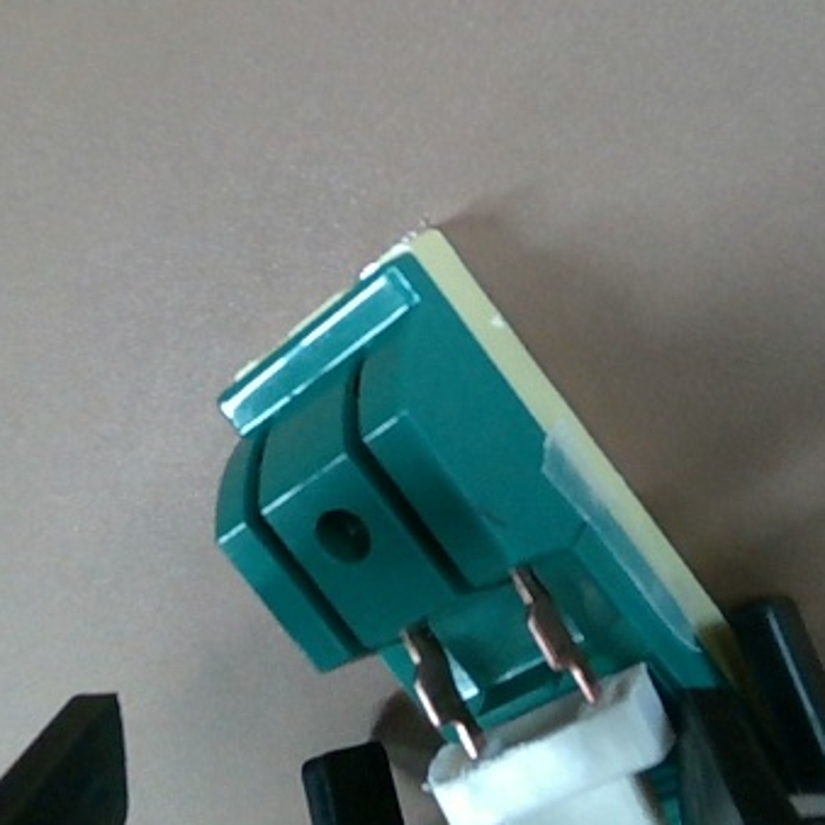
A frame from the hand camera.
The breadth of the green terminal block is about 2 inches.
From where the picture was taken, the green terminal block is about 5 inches away.
